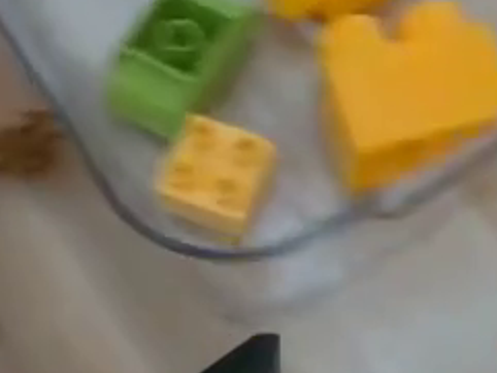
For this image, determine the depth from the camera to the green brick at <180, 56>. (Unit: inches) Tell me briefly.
Roughly 10 inches from the viewpoint.
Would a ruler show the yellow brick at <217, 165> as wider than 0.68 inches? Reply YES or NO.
YES
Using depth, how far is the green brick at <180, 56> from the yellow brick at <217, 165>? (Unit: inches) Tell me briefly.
About 2 inches, straight-line.
